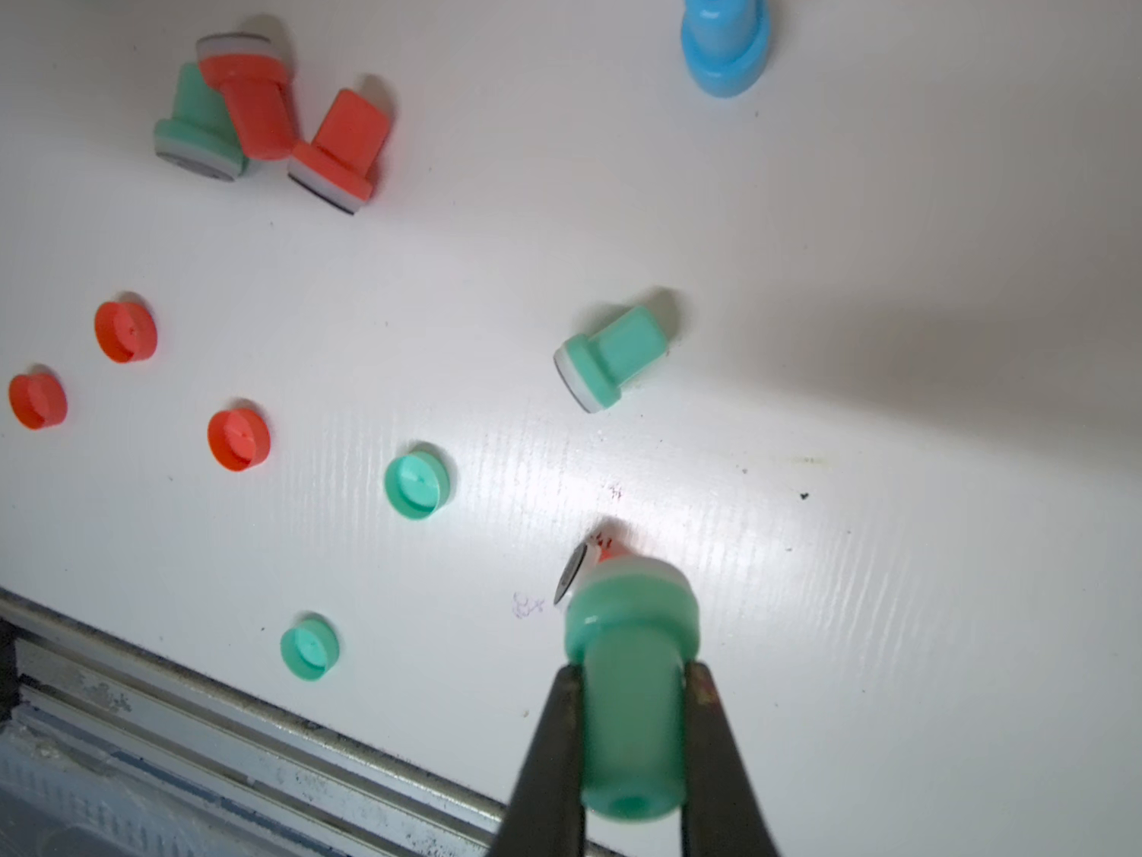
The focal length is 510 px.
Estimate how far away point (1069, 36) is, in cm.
14.5
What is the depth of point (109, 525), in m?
0.263
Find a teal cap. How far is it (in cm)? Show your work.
Location: (309, 642)
Edges: (294, 626), (326, 671)
Span in the image = √((326 − 294)² + (671 − 626)²) = 55 px
Actual span ≈ 2.6 cm
Depth = focal length × actual span ÷ span in the image = 510 × 2.6 ÷ 55 = 24.1 cm
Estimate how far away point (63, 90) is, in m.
0.221
